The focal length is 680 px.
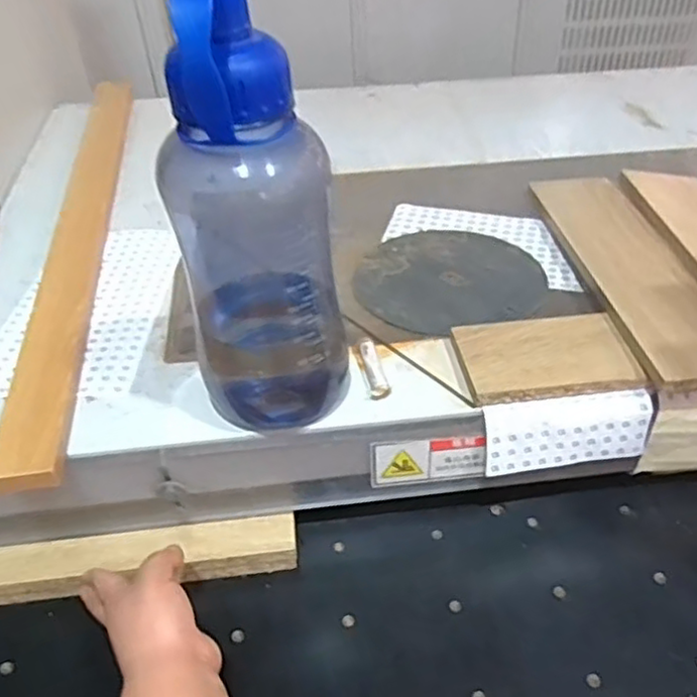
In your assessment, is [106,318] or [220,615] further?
[106,318]

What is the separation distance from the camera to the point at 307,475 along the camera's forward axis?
1.732 ft

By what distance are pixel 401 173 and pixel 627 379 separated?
1.365 feet

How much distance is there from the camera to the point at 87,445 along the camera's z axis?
1.661ft

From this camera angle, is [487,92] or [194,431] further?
[487,92]

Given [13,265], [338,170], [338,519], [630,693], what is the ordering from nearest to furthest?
[630,693] → [338,519] → [13,265] → [338,170]

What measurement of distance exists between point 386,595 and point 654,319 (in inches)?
12.26

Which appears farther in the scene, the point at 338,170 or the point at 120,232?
the point at 338,170

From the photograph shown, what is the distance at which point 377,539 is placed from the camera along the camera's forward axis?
0.554 meters

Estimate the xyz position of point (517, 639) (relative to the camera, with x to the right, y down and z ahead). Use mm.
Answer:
(126, 217, 471)

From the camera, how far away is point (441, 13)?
215.7 cm

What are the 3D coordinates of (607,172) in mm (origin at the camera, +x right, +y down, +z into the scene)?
(292, -187, 799)

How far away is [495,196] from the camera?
807 mm

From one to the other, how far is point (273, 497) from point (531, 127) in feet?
2.094

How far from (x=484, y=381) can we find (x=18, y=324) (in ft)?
1.353

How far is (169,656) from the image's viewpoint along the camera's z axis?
387mm

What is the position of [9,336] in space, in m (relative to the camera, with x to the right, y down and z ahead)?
(-0.289, -0.003, 0.620)

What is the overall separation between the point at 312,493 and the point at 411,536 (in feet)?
0.301

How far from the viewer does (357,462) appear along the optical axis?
0.522 meters

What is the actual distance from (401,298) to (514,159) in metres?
0.311

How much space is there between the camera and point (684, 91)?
1.000m

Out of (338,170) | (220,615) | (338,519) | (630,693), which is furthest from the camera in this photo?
(338,170)

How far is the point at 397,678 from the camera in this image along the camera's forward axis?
448 mm
